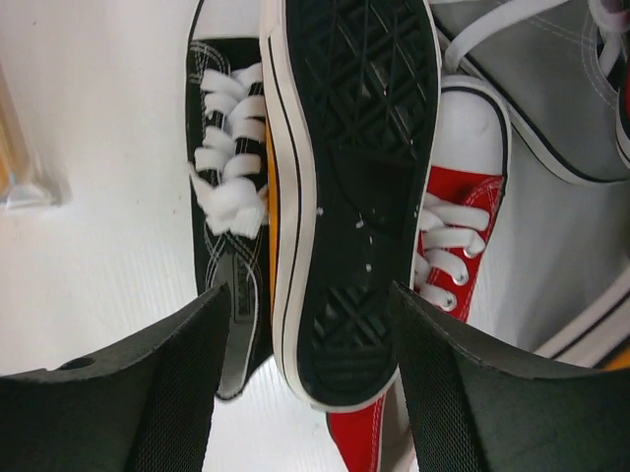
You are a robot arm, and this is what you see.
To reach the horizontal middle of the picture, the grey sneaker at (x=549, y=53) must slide left.
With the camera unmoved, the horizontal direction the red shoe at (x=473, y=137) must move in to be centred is left.
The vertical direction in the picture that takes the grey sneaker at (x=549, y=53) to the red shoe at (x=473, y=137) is down.
